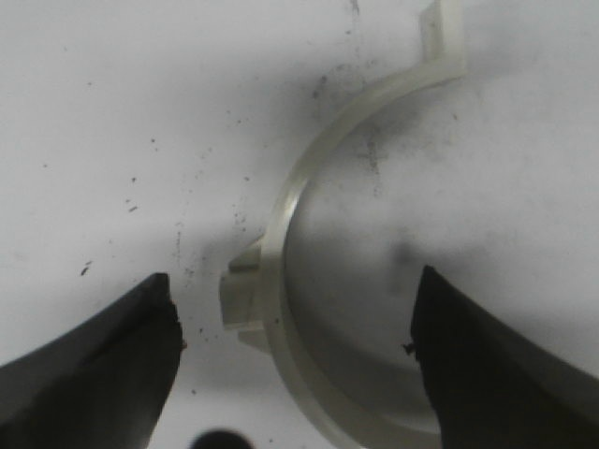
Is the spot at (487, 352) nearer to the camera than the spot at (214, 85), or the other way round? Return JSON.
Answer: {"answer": "spot at (487, 352)"}
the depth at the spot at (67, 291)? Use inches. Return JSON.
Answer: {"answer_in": 5.9}
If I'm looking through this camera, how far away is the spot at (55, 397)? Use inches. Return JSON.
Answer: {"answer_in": 2.7}
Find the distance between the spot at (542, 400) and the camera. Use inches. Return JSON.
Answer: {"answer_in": 2.8}
